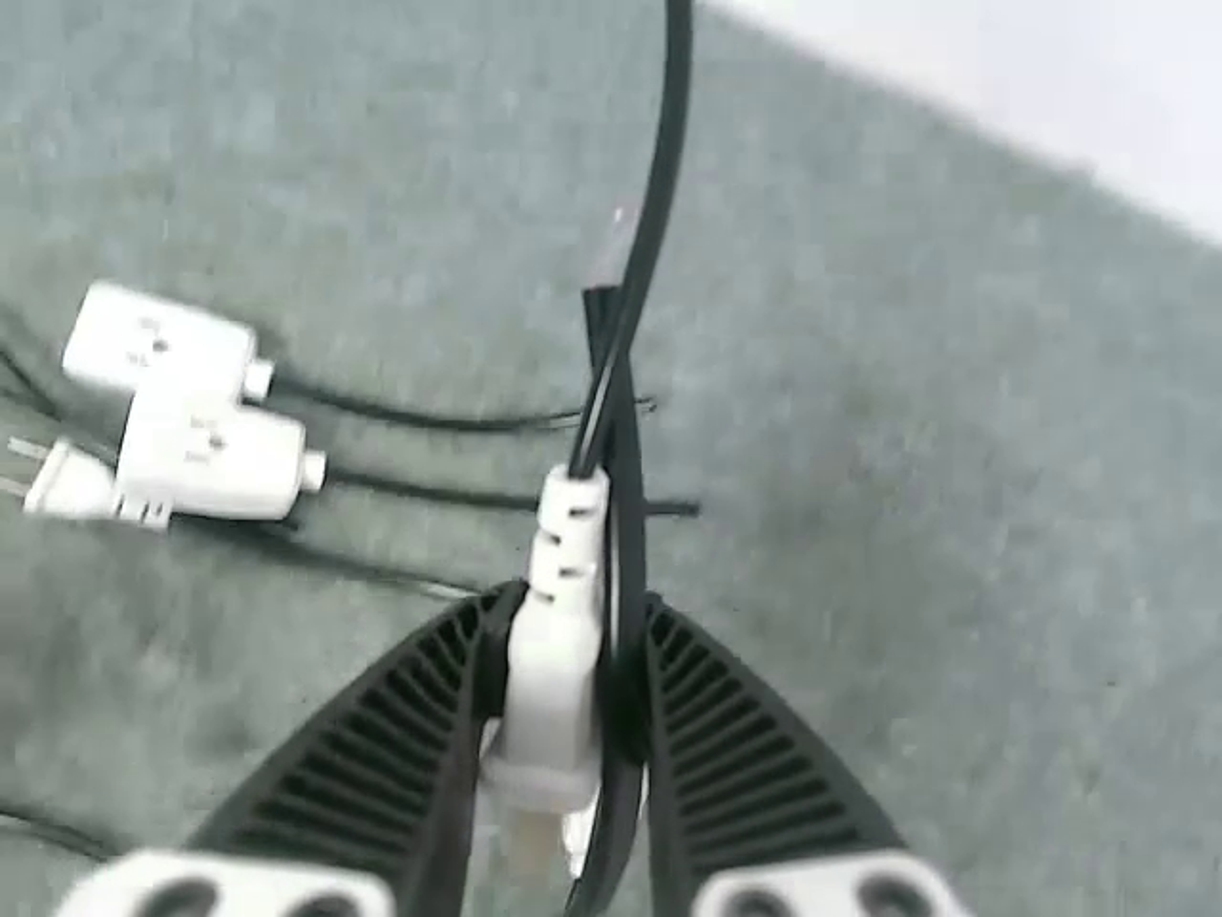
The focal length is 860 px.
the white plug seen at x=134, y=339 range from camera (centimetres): 26.0
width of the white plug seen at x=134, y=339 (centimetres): 2.6
